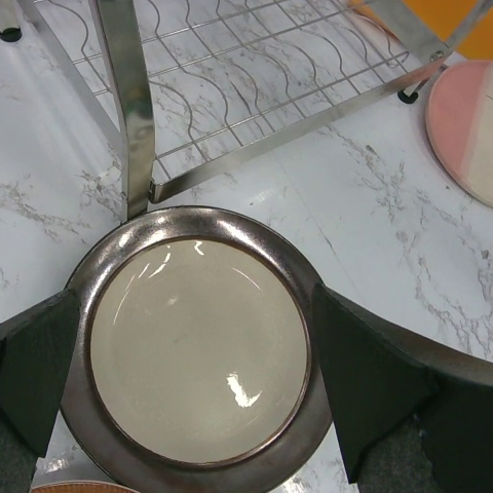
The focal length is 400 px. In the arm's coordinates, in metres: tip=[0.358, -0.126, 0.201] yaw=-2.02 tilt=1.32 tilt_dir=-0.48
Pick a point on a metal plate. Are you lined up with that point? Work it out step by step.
Metal plate: at (126, 461)
Where the gripper would land if lowered straight down: (162, 372)
Offset right in the image ≈ -0.023 m
Offset up in the image ≈ -0.062 m
Image right, in the arm's axes = (cos(yaw), sin(yaw)) = (cos(-2.02), sin(-2.02)) = (-0.434, -0.901)
Image up, in the arm's axes = (-sin(yaw), cos(yaw)) = (0.901, -0.434)
Move = offset right × image right + offset up × image up = -0.023 × (-0.434, -0.901) + (-0.062) × (0.901, -0.434) = (-0.046, 0.048) m
Goal = tip + move = (0.358, -0.126) + (-0.046, 0.048) = (0.312, -0.078) m
Distance to move = √((-0.046)² + 0.048²) = 0.066 m
Lined up (within 0.02 m)? 0.066 ≥ 0.02, so no
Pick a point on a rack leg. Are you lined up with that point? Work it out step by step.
Rack leg: at (8, 36)
Where the gripper would land if lowered straight down: (162, 372)
Offset right in the image ≈ -0.176 m
Offset up in the image ≈ 0.331 m
Image right, in the arm's axes = (cos(yaw), sin(yaw)) = (cos(-2.02), sin(-2.02)) = (-0.434, -0.901)
Image up, in the arm's axes = (-sin(yaw), cos(yaw)) = (0.901, -0.434)
Move = offset right × image right + offset up × image up = -0.176 × (-0.434, -0.901) + 0.331 × (0.901, -0.434) = (0.375, 0.015) m
Goal = tip + move = (0.358, -0.126) + (0.375, 0.015) = (0.733, -0.111) m
Distance to move = √(0.375² + 0.015²) = 0.375 m
Lined up (within 0.02 m)? 0.375 ≥ 0.02, so no
